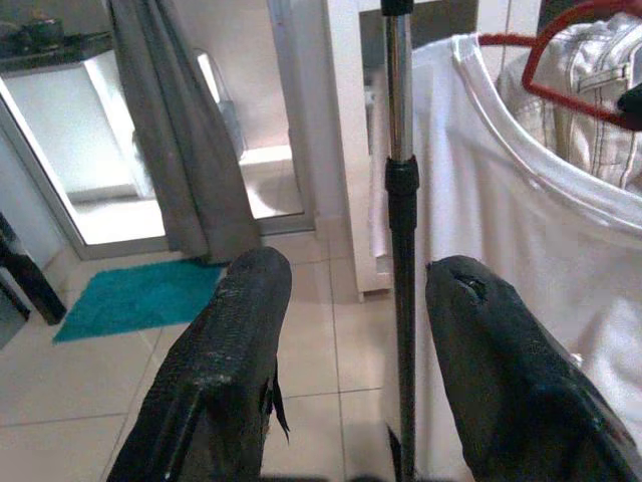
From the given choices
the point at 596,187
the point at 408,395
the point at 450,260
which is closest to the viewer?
the point at 450,260

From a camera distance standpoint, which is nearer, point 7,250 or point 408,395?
point 408,395

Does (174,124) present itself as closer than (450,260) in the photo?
No

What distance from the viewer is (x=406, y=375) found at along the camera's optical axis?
0.540 m

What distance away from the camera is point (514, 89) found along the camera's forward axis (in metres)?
0.444

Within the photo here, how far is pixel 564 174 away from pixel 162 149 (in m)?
1.071

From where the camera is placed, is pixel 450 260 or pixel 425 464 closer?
pixel 450 260

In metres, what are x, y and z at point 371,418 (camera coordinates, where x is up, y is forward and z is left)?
(-0.410, 0.948, -0.107)

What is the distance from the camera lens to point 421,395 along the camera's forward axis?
598 millimetres

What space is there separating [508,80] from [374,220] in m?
0.217

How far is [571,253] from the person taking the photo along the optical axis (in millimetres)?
346

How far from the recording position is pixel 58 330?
127.3 centimetres

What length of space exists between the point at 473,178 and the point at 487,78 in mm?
87

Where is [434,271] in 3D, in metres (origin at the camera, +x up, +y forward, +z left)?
(-0.007, 0.092, -0.025)

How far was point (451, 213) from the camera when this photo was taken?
402 millimetres

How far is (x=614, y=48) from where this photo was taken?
1.119ft

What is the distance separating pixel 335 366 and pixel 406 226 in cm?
74.0

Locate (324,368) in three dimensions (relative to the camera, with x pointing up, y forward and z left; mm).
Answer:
(-329, 1063, 3)

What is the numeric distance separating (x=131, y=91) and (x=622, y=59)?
109.3 centimetres

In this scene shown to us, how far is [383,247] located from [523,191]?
6.04 inches

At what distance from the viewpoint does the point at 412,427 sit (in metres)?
0.618

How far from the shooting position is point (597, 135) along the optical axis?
0.368 m

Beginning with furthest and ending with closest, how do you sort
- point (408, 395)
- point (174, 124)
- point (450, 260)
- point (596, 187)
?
point (174, 124) > point (408, 395) > point (596, 187) > point (450, 260)
